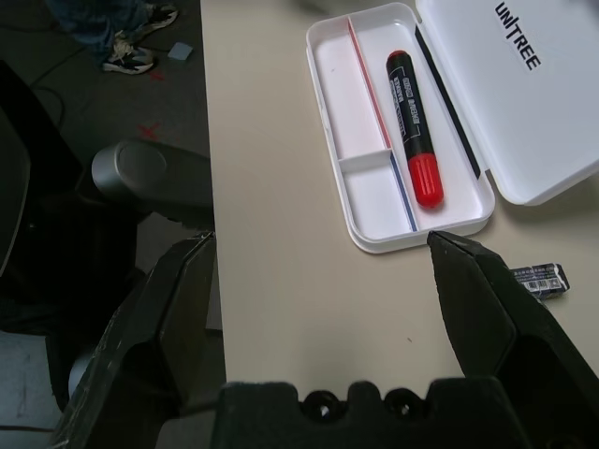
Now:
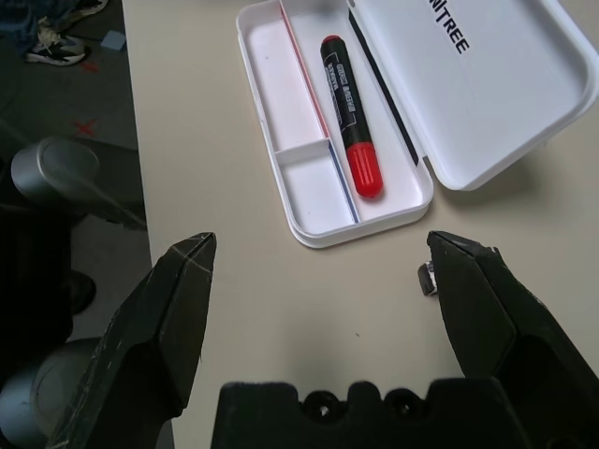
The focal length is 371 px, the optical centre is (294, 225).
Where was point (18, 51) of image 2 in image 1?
[95, 61]
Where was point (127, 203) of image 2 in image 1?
[188, 203]
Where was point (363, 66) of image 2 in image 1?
[428, 81]
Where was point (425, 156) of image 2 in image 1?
[487, 170]
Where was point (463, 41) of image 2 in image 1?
[534, 58]
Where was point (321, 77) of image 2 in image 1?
[385, 89]
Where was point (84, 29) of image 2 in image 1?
[154, 41]
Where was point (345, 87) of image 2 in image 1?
[411, 100]
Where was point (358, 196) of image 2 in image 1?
[418, 206]
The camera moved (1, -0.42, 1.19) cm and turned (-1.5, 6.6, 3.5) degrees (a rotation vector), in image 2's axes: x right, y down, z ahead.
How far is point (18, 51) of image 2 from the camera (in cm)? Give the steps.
Same point in image 1: (95, 61)
Lens distortion: small
Without the rotation = (95, 61) rotated by (1.5, -6.6, -3.5) degrees = (22, 51)
Parallax in x = 22 − 18 = 4 px, too small to triangulate
Depth by eye ≈ 124.4 cm
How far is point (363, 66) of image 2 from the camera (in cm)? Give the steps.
Same point in image 1: (428, 81)
Lens distortion: small
Without the rotation = (428, 81) rotated by (1.5, -6.6, -3.5) degrees = (374, 68)
Parallax in x = 374 − 363 = 11 px
Pixels from centre = 374 − 294 = 80 px
Depth = (focal length × move right − pixels from centre × move ahead) / parallax = (371 × 1 − 80 × 1.19) / 11 = (371 − 95.2) / 11 = 275.8 / 11 = 25.1 cm
